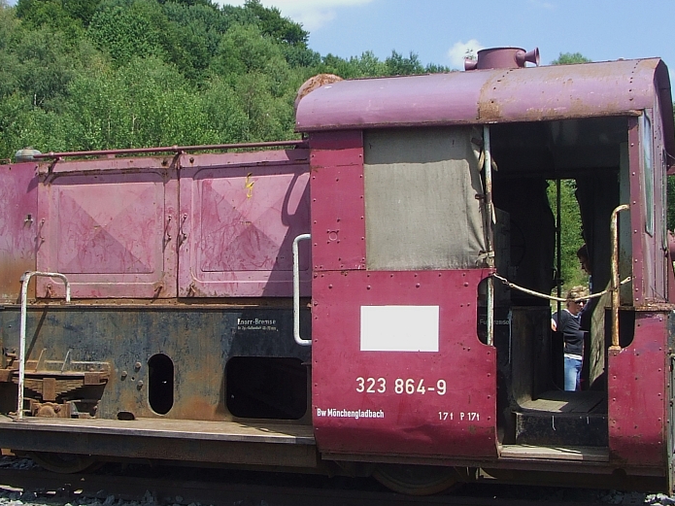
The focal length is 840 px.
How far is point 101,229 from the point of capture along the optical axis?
7.25 m

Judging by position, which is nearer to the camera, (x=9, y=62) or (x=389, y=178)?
(x=389, y=178)

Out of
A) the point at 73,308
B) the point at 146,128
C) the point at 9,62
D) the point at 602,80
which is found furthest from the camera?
the point at 9,62

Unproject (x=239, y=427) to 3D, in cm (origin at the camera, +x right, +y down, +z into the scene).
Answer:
(-73, 130, 619)

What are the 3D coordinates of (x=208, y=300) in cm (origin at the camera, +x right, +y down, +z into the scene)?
(-108, 40, 693)

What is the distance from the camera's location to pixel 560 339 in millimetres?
8308

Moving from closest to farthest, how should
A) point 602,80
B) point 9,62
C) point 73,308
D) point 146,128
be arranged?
point 602,80
point 73,308
point 146,128
point 9,62

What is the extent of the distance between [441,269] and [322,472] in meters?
1.81

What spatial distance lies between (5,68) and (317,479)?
190 ft

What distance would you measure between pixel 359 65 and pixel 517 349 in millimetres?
74598

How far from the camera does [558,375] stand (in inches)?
321

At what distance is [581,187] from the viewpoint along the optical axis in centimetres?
775

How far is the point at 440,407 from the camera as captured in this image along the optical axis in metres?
5.37

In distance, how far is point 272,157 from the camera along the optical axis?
22.4 feet

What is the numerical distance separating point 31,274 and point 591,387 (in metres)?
4.85

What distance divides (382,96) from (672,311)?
2.35 meters

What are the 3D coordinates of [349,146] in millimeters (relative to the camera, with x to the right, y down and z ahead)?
(76, -711, 5603)

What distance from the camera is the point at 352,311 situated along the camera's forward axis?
553 cm

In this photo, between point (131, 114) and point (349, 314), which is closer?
point (349, 314)

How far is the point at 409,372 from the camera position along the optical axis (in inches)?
213

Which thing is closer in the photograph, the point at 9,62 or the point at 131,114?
the point at 131,114

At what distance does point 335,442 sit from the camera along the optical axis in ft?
18.5

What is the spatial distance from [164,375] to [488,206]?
3.49m
